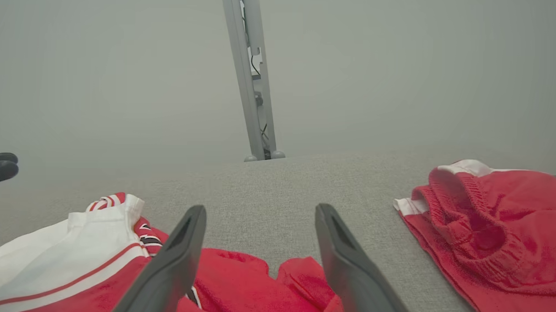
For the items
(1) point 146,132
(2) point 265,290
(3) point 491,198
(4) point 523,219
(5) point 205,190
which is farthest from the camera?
(1) point 146,132

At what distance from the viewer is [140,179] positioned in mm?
432

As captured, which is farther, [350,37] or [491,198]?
[350,37]

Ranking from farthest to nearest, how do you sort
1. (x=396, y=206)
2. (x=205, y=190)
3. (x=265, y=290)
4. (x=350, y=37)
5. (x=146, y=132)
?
1. (x=146, y=132)
2. (x=350, y=37)
3. (x=205, y=190)
4. (x=396, y=206)
5. (x=265, y=290)

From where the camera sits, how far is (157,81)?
0.665 m

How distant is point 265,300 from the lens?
168 millimetres

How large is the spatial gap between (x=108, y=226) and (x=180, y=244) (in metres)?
0.218

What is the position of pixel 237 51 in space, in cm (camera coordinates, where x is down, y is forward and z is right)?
(-24.0, 65.2, -9.6)

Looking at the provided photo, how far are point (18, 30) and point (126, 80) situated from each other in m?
0.259

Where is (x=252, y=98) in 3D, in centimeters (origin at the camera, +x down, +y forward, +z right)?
(-14.3, 70.2, -6.6)

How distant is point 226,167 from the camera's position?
0.441 m

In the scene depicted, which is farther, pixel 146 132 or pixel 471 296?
pixel 146 132

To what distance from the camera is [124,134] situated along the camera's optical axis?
716 millimetres

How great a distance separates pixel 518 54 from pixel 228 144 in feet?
2.366

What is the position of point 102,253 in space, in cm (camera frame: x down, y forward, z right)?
(8.2, 20.9, -14.8)

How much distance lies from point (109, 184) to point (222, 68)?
374 mm

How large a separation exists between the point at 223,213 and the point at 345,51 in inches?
20.17

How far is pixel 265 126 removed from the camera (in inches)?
29.09

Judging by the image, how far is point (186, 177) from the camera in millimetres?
420

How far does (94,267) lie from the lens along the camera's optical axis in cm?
19.7

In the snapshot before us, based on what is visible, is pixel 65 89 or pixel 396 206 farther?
pixel 65 89

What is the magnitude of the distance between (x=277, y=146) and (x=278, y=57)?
0.227 meters

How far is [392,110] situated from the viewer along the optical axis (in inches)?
28.57
